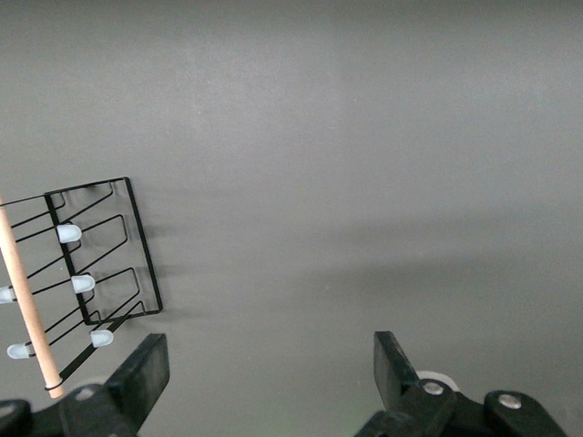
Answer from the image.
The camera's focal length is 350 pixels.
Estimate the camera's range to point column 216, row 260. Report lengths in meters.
0.563

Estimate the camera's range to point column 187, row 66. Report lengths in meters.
0.503

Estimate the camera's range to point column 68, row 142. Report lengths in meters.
0.527

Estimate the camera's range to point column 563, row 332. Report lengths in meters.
0.582

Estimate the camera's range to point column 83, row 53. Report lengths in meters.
0.501

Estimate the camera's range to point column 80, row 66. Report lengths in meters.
0.505

